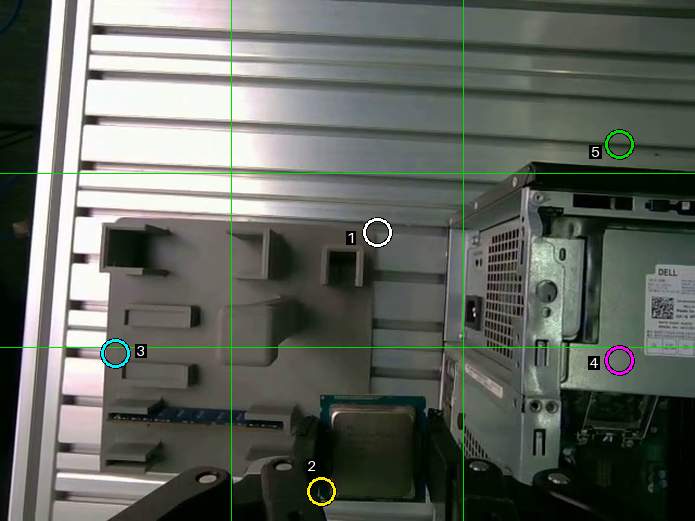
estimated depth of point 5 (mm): 359
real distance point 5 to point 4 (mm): 242
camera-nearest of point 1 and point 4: point 4
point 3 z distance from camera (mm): 352
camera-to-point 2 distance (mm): 146
